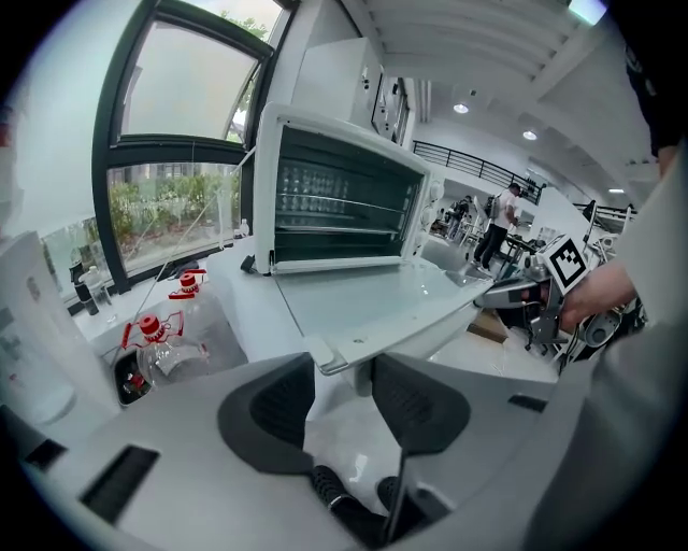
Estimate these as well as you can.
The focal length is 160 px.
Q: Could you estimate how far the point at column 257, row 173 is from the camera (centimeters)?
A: about 17.9 centimeters
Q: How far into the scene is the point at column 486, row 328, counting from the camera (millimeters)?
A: about 1229 millimeters
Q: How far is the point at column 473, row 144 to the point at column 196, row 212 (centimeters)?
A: about 747.9 centimeters
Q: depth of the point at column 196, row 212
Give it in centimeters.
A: about 81.8 centimeters
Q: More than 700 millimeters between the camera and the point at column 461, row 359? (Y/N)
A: Y
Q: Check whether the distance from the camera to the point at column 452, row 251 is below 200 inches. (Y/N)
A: Y
